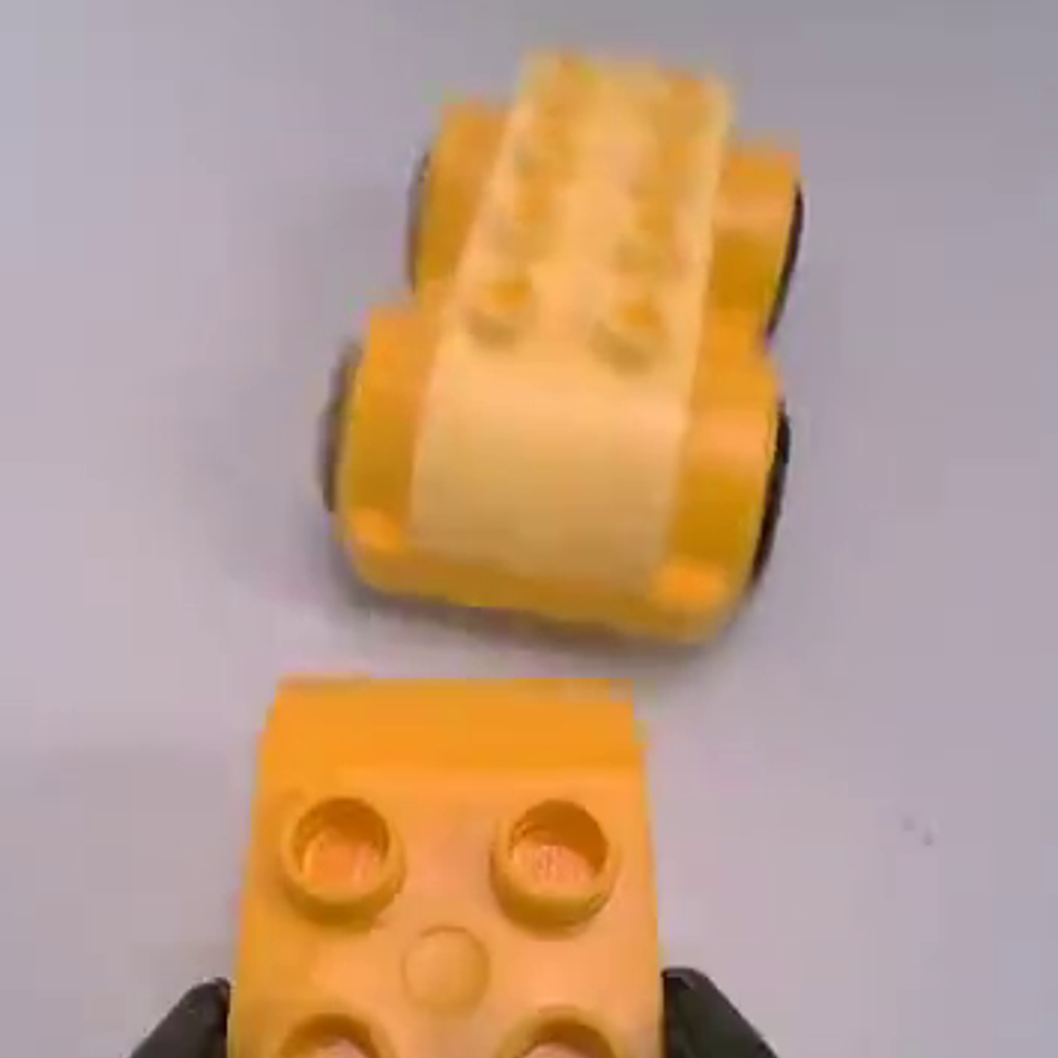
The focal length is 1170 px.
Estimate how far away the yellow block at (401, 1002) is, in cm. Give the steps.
Actual span ≈ 3.1 cm
Edges: (234, 1002), (659, 1002)
Span in the image = 659 − 234 = 425 px
Distance from the camera = focal length × actual span / span in the image = 1170 × 3.1 / 425 = 8.5 cm
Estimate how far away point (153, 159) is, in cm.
22.2
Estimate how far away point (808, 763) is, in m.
0.16
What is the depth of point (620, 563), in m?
0.14
